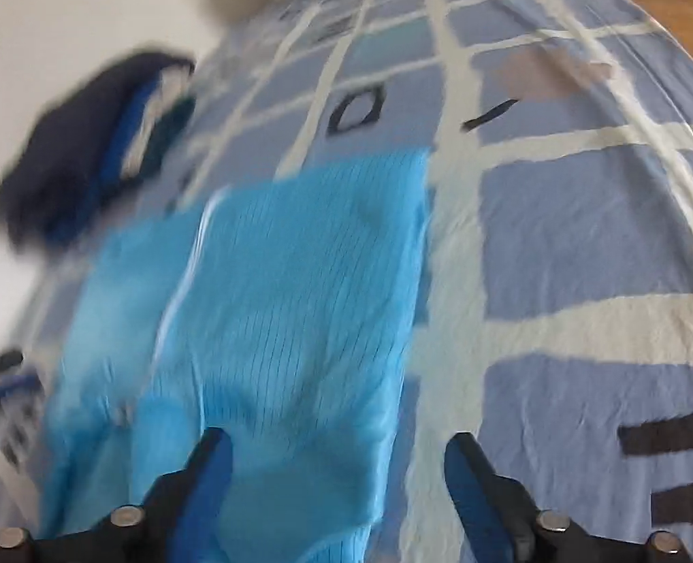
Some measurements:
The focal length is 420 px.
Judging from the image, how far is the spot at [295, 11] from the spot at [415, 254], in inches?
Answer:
Around 37.6 inches, point to point.
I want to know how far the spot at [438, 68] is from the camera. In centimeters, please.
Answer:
Depth: 38.0 centimeters.
